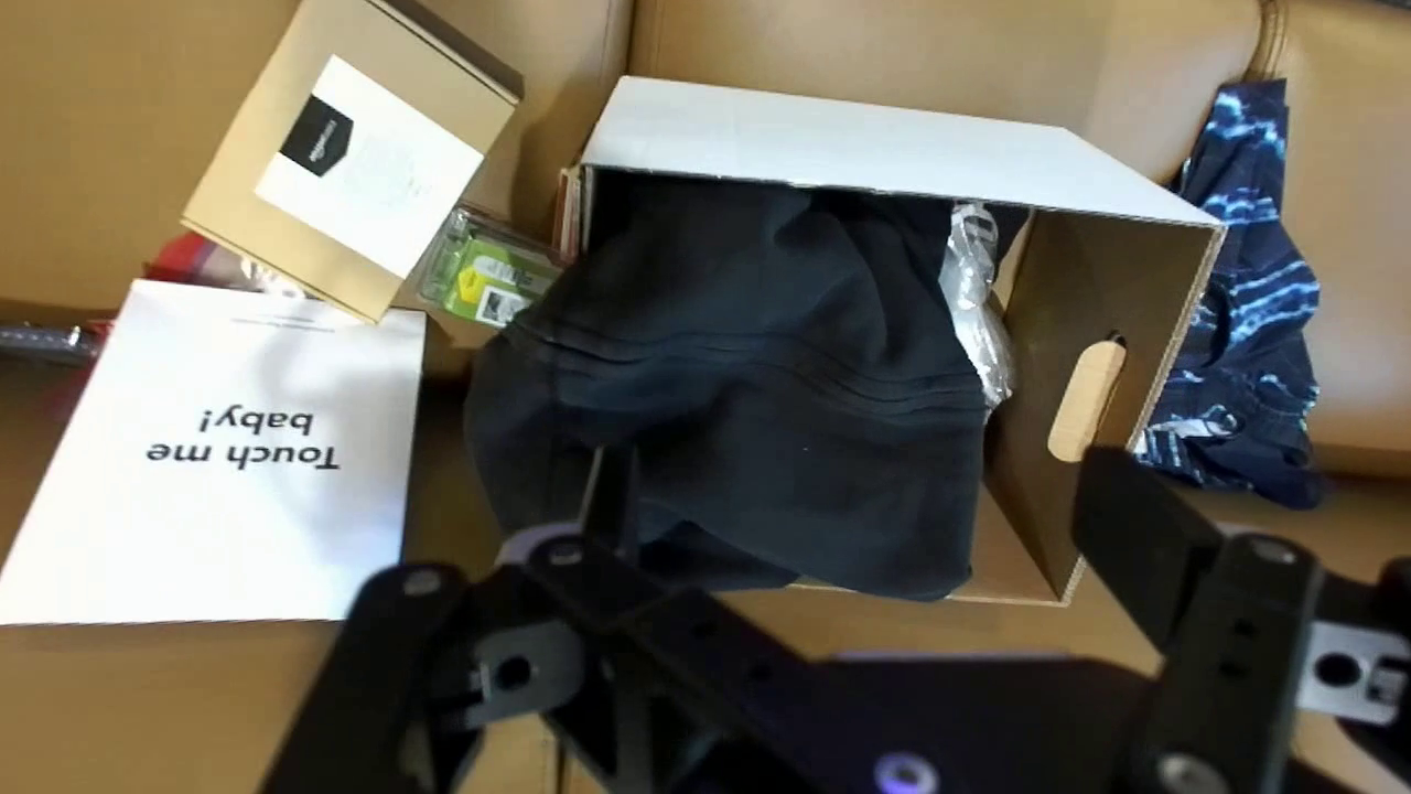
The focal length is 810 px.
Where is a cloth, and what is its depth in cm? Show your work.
Position in the image: (760, 408)
Edges: (474, 367), (982, 405)
Apparent size = √((982 − 474)² + (405 − 367)²) = 509 px
Physical size ≈ 35.8 cm
Distance = focal length × physical size / apparent size = 810 × 35.8 / 509 = 57.0 cm
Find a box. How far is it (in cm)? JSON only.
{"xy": [881, 138], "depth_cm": 60.7}
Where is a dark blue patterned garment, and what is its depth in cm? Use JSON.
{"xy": [1245, 298], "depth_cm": 83.9}
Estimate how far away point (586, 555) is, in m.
0.12
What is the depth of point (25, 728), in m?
0.49
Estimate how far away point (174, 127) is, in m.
0.68
